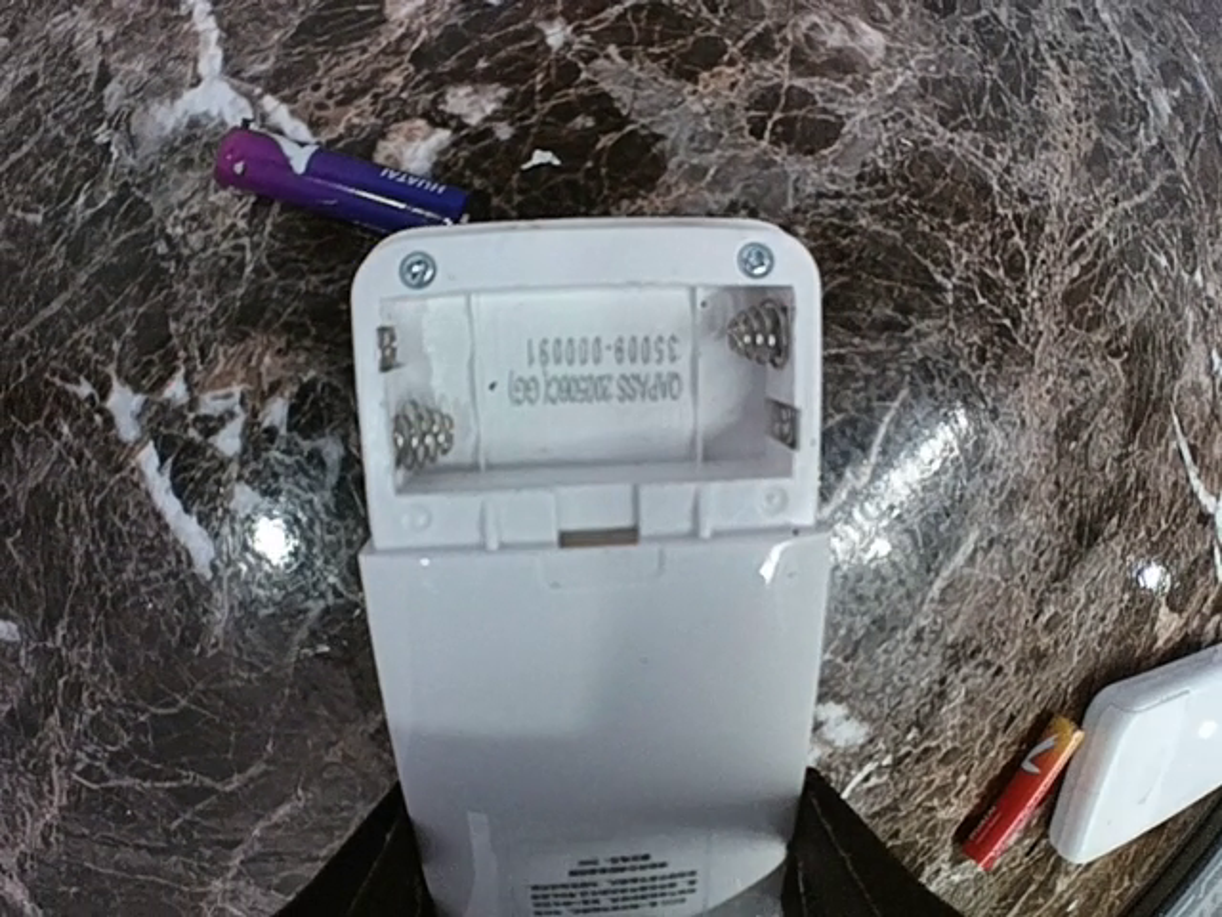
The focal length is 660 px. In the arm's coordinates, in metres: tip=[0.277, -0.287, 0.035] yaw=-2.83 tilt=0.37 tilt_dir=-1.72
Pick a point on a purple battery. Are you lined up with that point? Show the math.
Purple battery: pixel (335, 178)
Spot straight below the gripper: (610, 807)
Error right in the picture ≈ -0.040 m
Error up in the picture ≈ 0.098 m
Picture right, in the arm's axes = (cos(yaw), sin(yaw)) = (cos(-2.83), sin(-2.83)) = (-0.952, -0.307)
Picture up, in the arm's axes = (-sin(yaw), cos(yaw)) = (0.307, -0.952)
Move = error right * picture right + error up * picture up = -0.040 * (-0.952, -0.307) + 0.098 * (0.307, -0.952) = (0.068, -0.081) m
New position = tip + move = (0.277, -0.287) + (0.068, -0.081) = (0.345, -0.368) m
Length of the move = sqrt(0.068^2 + (-0.081)^2) = 0.106 m
Lined up (within 0.02 m)? 0.106 >= 0.02, so no
